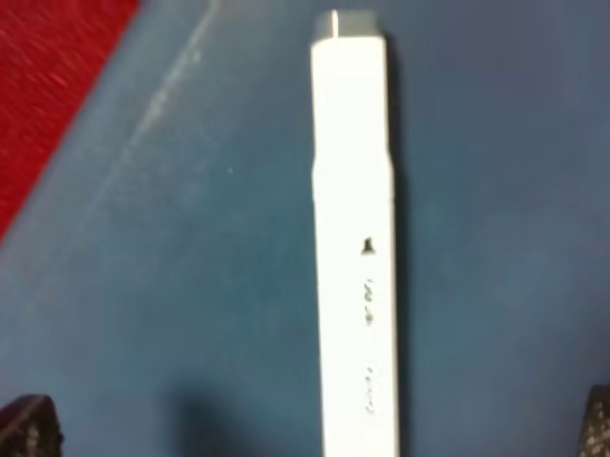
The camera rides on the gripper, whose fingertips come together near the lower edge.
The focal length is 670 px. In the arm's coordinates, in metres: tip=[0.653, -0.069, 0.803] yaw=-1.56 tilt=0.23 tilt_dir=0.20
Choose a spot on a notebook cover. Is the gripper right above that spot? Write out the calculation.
Notebook cover: pixel (183, 290)
Going straight down, the gripper lands at: (317, 401)
Error right in the picture ≈ -0.030 m
Error up in the picture ≈ 0.021 m
Picture right, in the arm's axes = (cos(yaw), sin(yaw)) = (cos(-1.56), sin(-1.56)) = (0.011, -1.000)
Picture up, in the arm's axes = (-sin(yaw), cos(yaw)) = (1.000, 0.011)
Move = error right × picture right + error up × picture up = -0.030 × (0.011, -1.000) + 0.021 × (1.000, 0.011) = (0.021, 0.030) m
New position = tip + move = (0.653, -0.069) + (0.021, 0.030) = (0.674, -0.039) m
Distance to move = √(0.021² + 0.030²) = 0.037 m
Lined up (within 0.02 m)? 0.037 ≥ 0.02, so no
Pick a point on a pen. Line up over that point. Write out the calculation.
Pen: pixel (355, 280)
Going straight down, the gripper lands at: (317, 401)
Error right in the picture ≈ 0.007 m
Error up in the picture ≈ 0.027 m
Picture right, in the arm's axes = (cos(yaw), sin(yaw)) = (cos(-1.56), sin(-1.56)) = (0.011, -1.000)
Picture up, in the arm's axes = (-sin(yaw), cos(yaw)) = (1.000, 0.011)
Move = error right × picture right + error up × picture up = 0.007 × (0.011, -1.000) + 0.027 × (1.000, 0.011) = (0.027, -0.007) m
New position = tip + move = (0.653, -0.069) + (0.027, -0.007) = (0.680, -0.076) m
Distance to move = √(0.027² + (-0.007)²) = 0.028 m
Lined up to begin with (within 0.02 m)? 0.028 ≥ 0.02, so no
